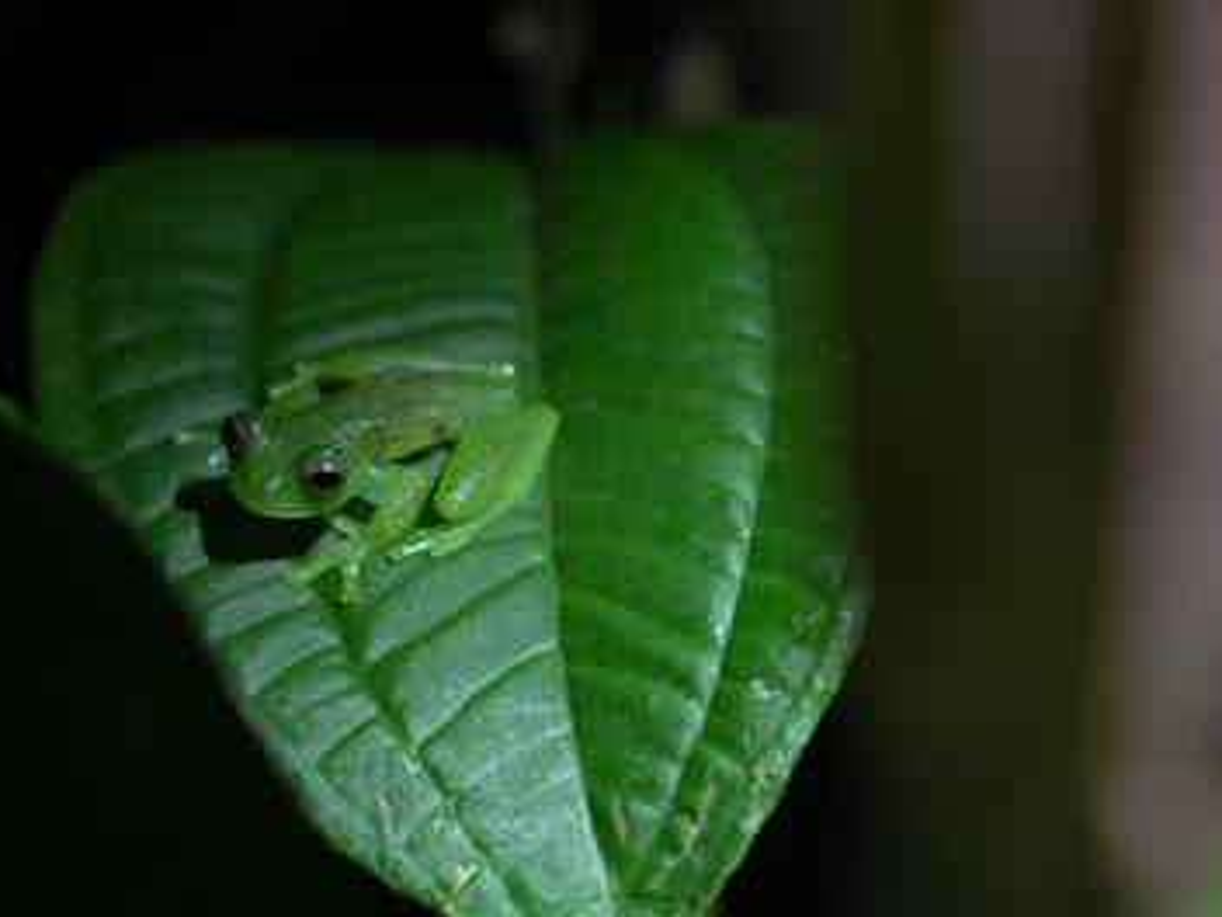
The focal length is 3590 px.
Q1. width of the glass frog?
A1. 0.014 metres

